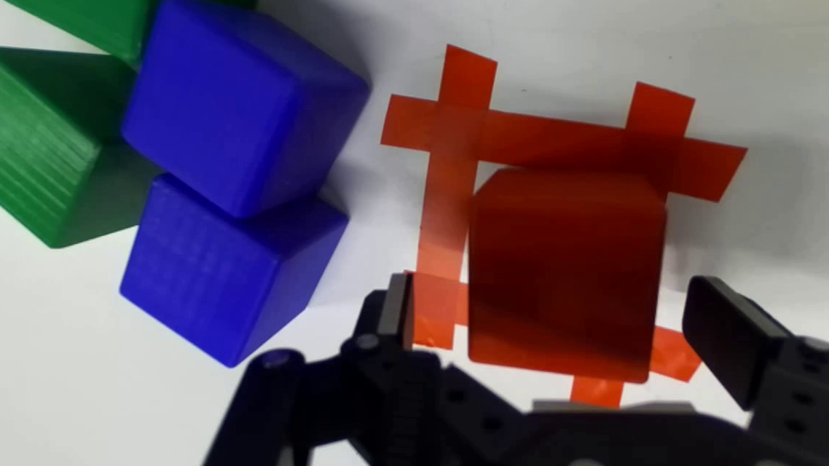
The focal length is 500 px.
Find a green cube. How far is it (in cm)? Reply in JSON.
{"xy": [70, 175], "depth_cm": 16.2}
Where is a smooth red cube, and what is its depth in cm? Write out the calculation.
Location: (565, 226)
Edge pixels: (470, 260), (658, 281)
Size in the image = √((658 - 470)² + (281 - 260)²) = 189 px
True size ≈ 4.7 cm
Distance from the camera = focal length × true size / size in the image = 500 × 4.7 / 189 = 12.4 cm
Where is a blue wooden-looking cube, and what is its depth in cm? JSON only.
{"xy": [245, 109], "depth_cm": 13.9}
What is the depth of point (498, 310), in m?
0.133
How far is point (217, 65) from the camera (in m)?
0.138
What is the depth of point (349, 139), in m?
0.188
